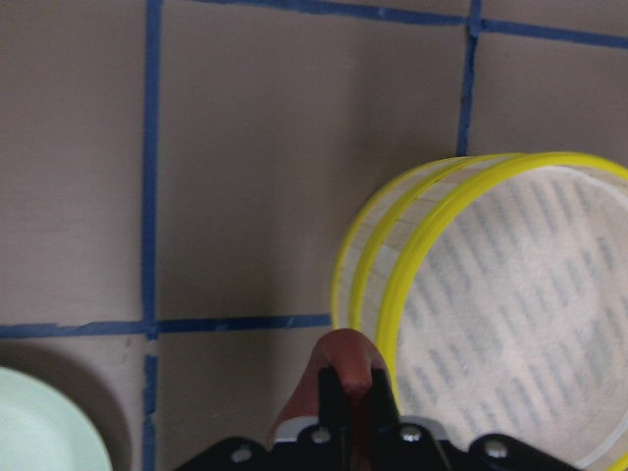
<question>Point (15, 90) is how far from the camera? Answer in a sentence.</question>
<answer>The distance from the camera to point (15, 90) comes out to 305 millimetres.</answer>
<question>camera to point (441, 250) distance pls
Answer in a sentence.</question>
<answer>Point (441, 250) is at a depth of 284 millimetres.</answer>
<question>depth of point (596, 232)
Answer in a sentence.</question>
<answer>Point (596, 232) lies at roughly 313 millimetres from the camera.</answer>
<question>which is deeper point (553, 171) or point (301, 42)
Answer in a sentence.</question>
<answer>Between point (553, 171) and point (301, 42), the greater distance from the camera belongs to point (301, 42).</answer>
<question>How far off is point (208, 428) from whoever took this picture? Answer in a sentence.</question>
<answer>The distance from the camera to point (208, 428) is 361 millimetres.</answer>
